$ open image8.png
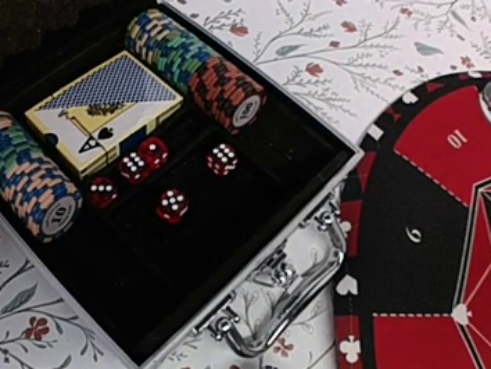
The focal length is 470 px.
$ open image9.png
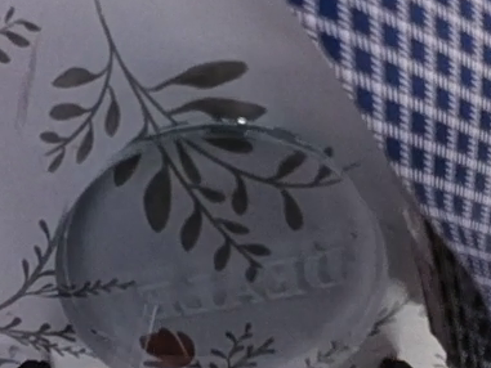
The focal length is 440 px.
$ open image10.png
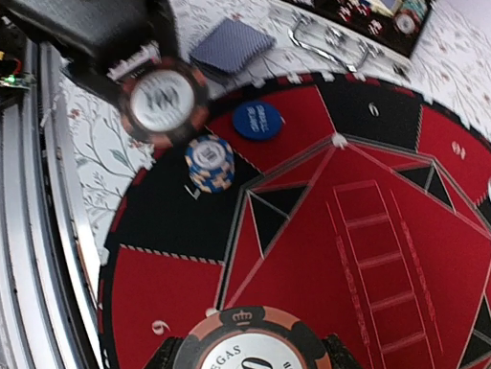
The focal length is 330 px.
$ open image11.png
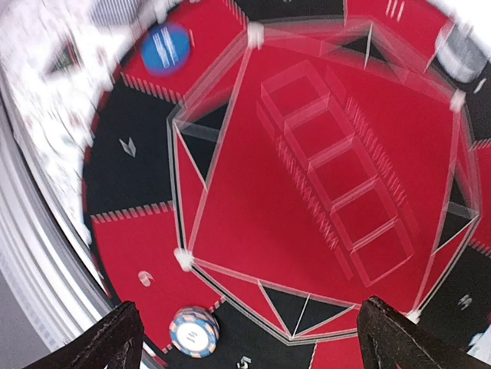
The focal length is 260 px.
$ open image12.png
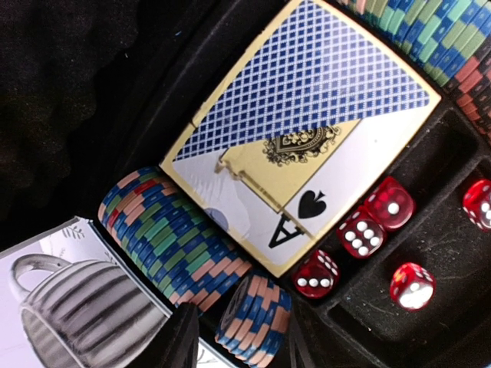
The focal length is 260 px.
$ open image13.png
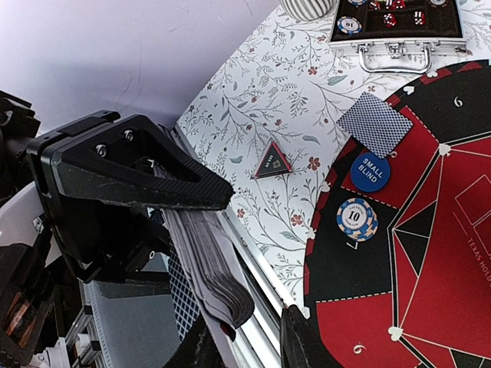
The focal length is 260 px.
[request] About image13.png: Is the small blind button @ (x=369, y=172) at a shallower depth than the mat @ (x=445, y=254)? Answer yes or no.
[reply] no
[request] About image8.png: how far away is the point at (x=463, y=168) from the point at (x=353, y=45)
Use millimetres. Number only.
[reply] 148
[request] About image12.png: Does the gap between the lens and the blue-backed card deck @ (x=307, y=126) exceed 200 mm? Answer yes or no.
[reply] no
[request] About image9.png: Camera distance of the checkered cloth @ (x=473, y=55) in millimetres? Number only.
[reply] 40
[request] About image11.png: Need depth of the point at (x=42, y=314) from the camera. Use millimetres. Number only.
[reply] 223
